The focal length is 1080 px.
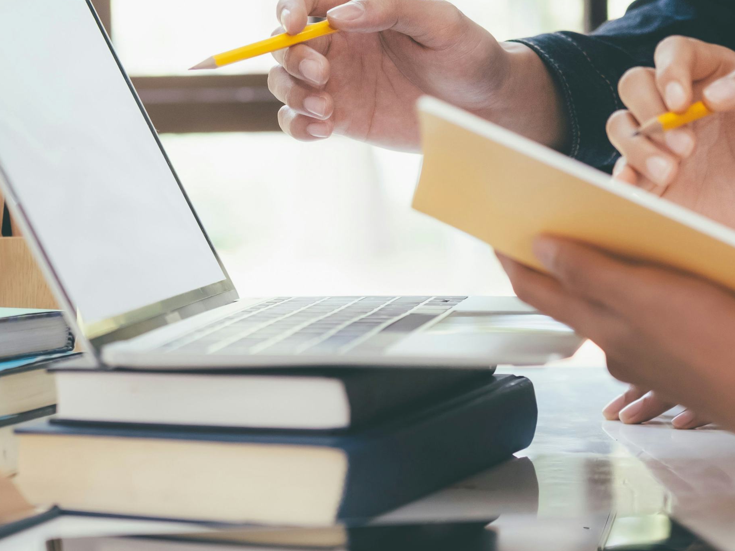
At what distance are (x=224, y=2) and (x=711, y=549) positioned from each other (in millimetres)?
2597

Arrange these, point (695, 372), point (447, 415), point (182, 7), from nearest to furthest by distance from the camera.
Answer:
point (695, 372) < point (447, 415) < point (182, 7)

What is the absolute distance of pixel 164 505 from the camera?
1.54 feet

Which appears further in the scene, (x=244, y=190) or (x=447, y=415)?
(x=244, y=190)

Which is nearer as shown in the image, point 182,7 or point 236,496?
point 236,496

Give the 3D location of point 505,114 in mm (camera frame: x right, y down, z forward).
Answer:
(121, -142, 986)

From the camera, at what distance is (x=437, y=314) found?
24.4 inches

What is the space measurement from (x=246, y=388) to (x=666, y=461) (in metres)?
0.28

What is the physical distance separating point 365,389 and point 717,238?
0.16 m

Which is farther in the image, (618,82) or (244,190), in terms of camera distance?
(244,190)

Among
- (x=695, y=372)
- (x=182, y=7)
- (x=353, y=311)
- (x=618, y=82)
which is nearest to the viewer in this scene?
(x=695, y=372)

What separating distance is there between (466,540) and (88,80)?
14.4 inches

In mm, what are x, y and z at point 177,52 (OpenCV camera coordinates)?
(-488, -570, 2786)

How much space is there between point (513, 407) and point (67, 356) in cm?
26

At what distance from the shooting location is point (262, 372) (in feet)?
1.49

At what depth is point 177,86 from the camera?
8.43 ft

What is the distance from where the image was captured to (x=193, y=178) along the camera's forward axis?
2.92m

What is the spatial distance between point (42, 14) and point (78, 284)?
8.6 inches

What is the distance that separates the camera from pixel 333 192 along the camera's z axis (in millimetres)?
3019

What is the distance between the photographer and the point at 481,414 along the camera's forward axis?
22.1 inches

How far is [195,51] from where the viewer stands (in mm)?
2845

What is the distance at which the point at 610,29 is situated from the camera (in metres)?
1.06

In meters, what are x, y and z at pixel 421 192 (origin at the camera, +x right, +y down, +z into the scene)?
(0.02, -0.03, 0.46)
